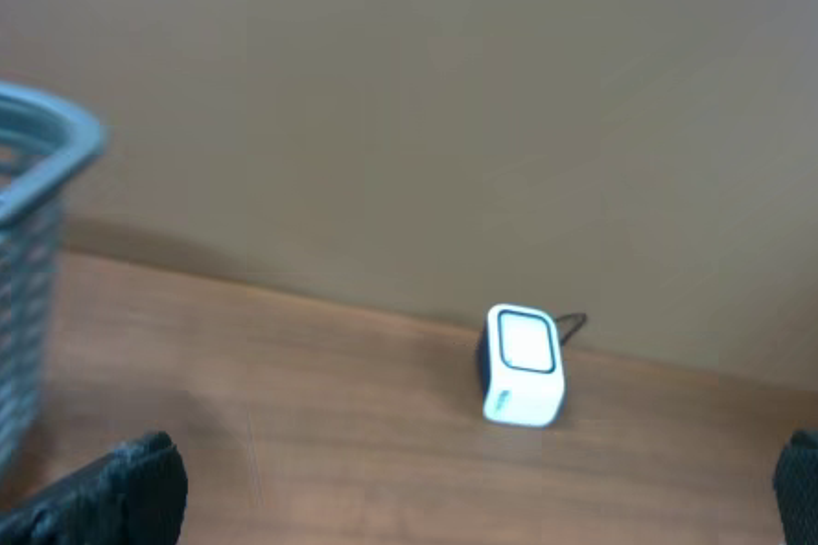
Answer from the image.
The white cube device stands 0.087 meters high.
